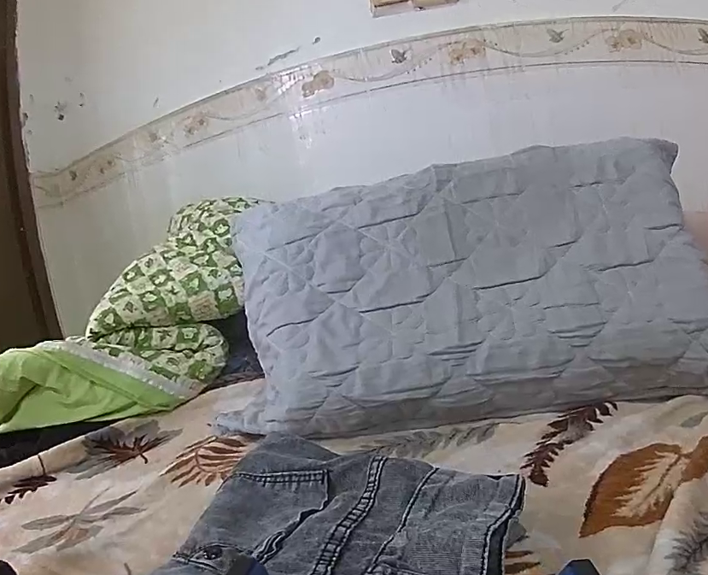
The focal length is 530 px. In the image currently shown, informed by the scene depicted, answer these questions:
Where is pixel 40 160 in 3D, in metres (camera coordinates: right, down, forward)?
(-0.878, -0.414, 1.275)

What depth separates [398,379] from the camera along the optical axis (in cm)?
57.0

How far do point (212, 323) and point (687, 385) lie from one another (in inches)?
27.25

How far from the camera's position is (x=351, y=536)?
0.31 m

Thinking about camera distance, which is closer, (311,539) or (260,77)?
(311,539)

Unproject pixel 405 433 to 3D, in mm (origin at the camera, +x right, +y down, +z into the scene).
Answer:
(57, 162, 567)

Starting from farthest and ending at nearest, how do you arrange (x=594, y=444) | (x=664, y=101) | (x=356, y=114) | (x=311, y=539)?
(x=356, y=114) > (x=664, y=101) > (x=594, y=444) > (x=311, y=539)

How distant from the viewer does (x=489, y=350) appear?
555 mm

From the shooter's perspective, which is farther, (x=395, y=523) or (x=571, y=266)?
(x=571, y=266)

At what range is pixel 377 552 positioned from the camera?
0.29 m

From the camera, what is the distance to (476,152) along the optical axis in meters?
0.97

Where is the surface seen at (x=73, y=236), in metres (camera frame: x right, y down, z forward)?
(-0.784, -0.187, 1.331)

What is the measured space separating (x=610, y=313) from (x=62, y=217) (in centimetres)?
138.0

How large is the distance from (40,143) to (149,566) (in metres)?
1.32

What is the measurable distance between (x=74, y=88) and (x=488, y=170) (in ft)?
3.92

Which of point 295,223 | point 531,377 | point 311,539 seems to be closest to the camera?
point 311,539

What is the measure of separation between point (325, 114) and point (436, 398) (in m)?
0.71

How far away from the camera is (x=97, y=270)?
1318 mm

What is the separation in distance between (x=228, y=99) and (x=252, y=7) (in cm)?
22.8

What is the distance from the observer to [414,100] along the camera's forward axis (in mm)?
994

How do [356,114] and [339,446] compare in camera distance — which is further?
[356,114]

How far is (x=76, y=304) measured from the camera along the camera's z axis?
4.353 ft

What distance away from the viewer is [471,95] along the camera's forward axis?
95.9 cm
